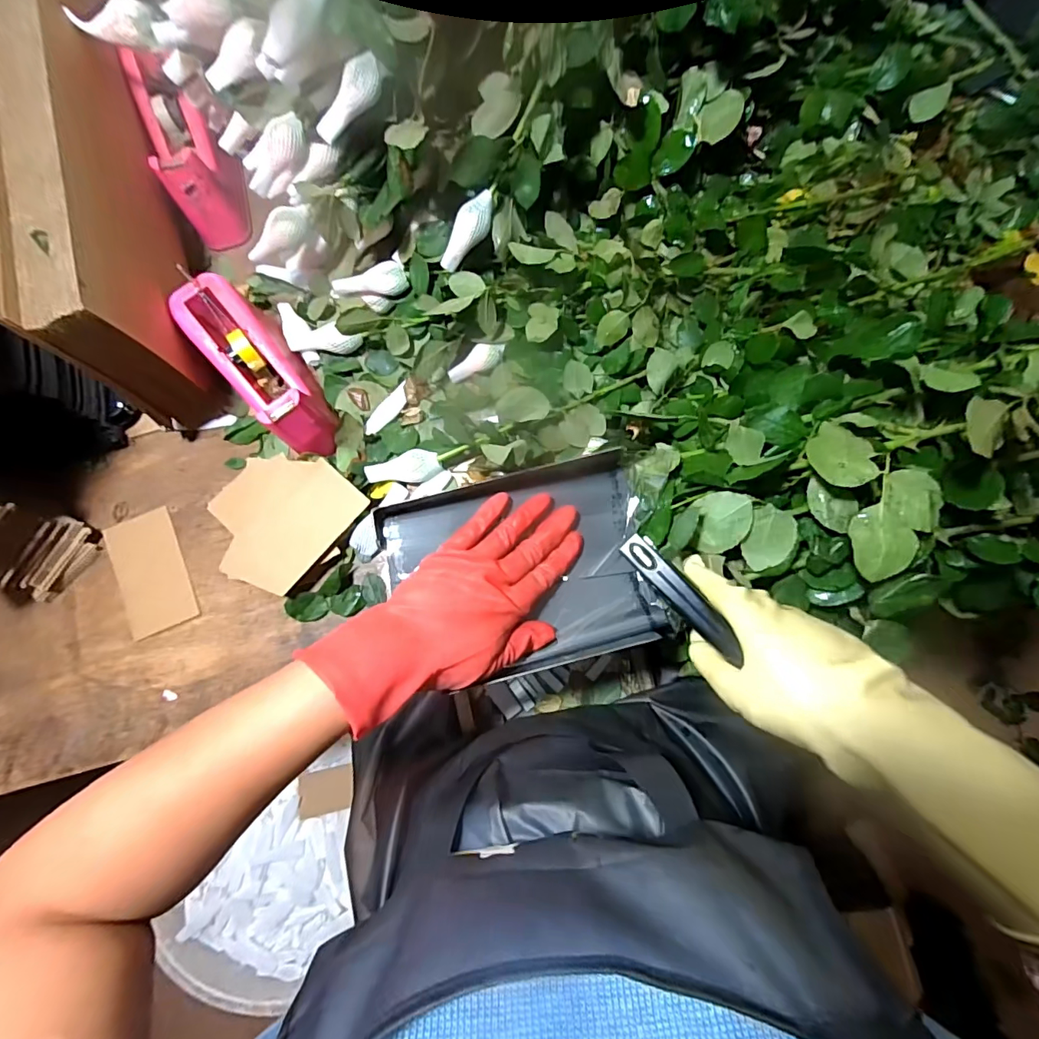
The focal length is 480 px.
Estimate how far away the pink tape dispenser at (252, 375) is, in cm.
51.8
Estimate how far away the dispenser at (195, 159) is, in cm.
55.8
